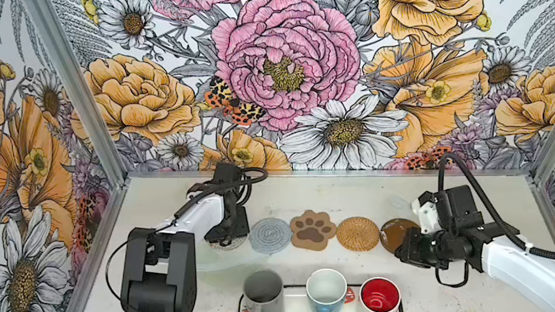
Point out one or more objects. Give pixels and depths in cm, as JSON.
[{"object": "cork paw print coaster", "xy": [308, 231], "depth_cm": 111.9}, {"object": "woven rattan round coaster", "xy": [359, 234], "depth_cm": 111.2}, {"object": "scratched brown wooden round coaster", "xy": [393, 231], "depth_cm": 112.0}, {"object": "red inside white mug", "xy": [381, 297], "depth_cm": 95.8}, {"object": "grey mug", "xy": [259, 291], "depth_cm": 90.4}]
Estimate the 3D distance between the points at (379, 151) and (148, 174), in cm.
67.8
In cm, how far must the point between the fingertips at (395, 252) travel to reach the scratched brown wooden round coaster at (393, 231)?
19.5
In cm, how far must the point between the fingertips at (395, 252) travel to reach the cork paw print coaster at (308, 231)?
26.6
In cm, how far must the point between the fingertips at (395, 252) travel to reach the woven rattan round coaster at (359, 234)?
19.2
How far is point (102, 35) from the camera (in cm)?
97.8
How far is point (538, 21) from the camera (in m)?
0.966
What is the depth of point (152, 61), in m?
1.025
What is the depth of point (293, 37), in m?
0.988
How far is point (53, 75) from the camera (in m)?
0.988
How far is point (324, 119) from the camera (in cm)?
115.6
